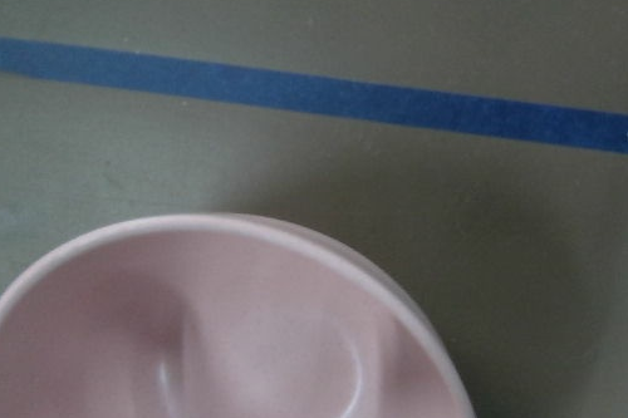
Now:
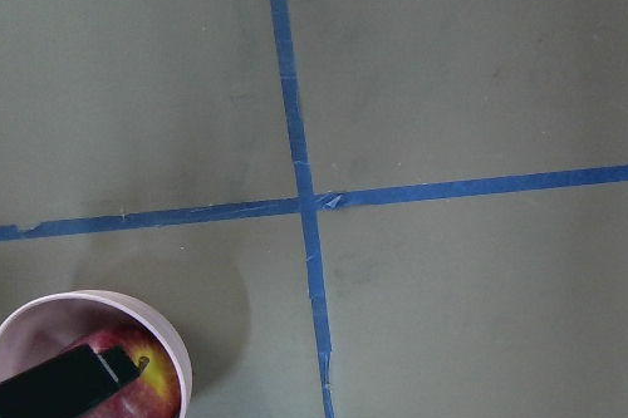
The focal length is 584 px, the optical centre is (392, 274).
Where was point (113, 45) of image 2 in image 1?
out of view
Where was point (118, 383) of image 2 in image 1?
on the gripper
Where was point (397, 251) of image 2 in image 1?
[80, 192]
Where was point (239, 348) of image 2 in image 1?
out of view
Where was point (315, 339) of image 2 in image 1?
out of view
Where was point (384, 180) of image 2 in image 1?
[61, 26]
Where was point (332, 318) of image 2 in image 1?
out of view
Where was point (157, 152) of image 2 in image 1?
out of view
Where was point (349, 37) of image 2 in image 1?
out of view
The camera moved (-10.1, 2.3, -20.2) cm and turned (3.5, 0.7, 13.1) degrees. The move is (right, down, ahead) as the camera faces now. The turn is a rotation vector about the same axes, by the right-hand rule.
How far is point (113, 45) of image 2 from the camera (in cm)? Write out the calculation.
In image 1: out of view, so can't triangulate
Estimated depth ≈ 34.6 cm
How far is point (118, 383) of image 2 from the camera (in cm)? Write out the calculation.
In image 1: it moves with the camera, so can't triangulate
Estimated depth ≈ 29.5 cm
